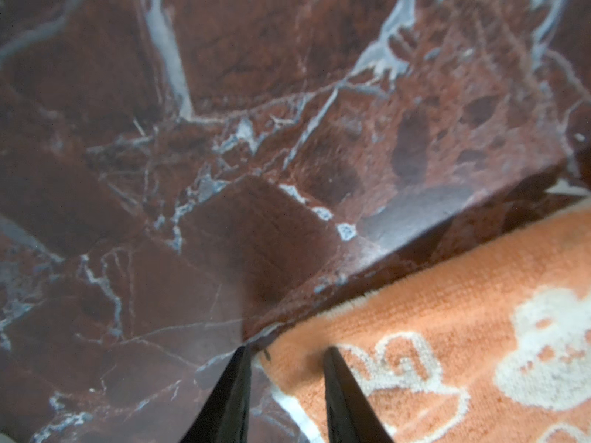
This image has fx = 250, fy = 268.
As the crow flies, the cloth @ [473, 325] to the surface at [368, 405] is 4.4 centimetres.
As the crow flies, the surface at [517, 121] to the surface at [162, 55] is 9.3 centimetres.
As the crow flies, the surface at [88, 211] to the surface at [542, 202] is 13.8 centimetres.
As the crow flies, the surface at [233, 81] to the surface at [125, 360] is 10.8 centimetres.
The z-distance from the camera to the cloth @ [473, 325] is 8.3 centimetres.
